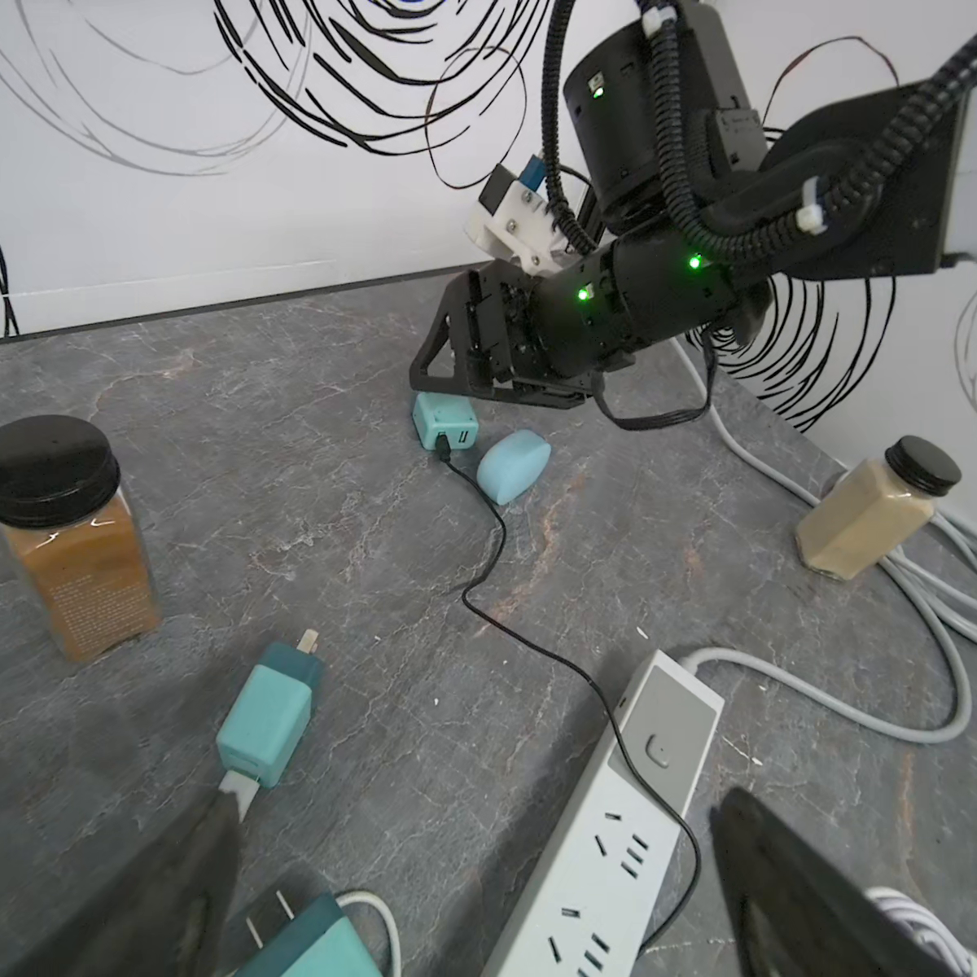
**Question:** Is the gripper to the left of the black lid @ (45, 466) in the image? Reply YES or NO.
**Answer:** NO.

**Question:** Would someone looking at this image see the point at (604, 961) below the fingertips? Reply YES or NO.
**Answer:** YES.

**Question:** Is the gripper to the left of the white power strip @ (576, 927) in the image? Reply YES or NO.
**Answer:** YES.

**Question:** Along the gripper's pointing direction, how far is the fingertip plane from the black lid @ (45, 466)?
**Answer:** 11.7 centimetres more.

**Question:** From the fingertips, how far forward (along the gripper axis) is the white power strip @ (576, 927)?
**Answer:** 5.7 centimetres from the fingertips.

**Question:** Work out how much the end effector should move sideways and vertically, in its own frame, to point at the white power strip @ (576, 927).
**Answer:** Go 4.1 centimetres right and 15.0 centimetres down.

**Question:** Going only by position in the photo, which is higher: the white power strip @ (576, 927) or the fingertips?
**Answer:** In the photo, the fingertips appear higher than the white power strip @ (576, 927).

